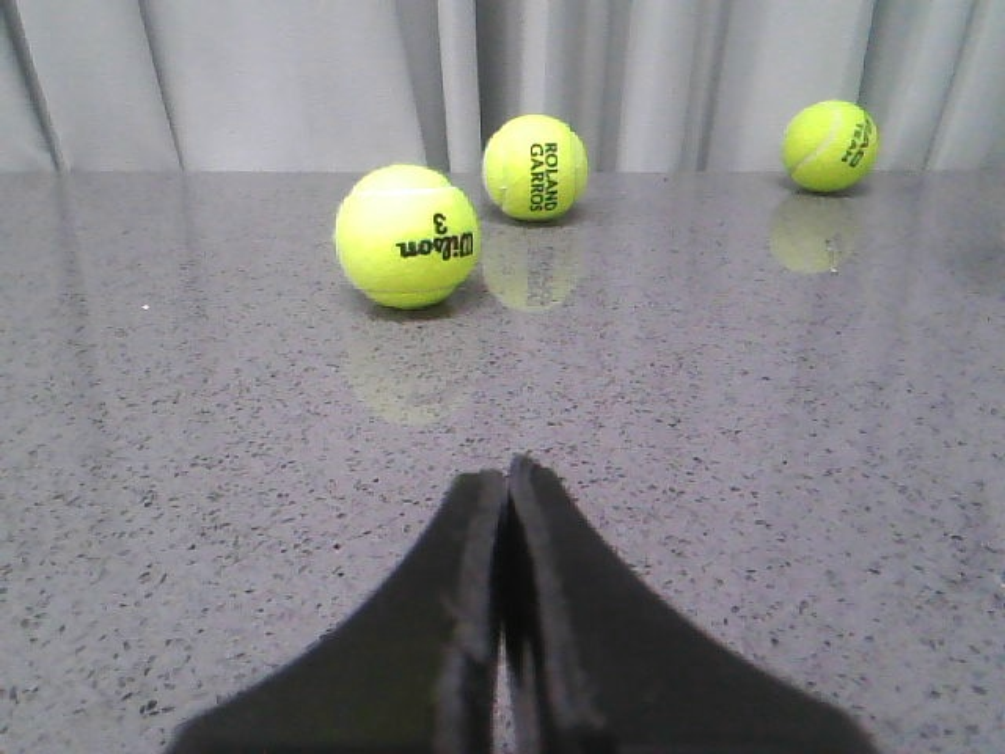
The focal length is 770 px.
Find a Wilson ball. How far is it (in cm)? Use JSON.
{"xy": [409, 237], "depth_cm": 34.2}
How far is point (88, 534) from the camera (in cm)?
23.0
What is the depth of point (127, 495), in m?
0.247
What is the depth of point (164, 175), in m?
0.618
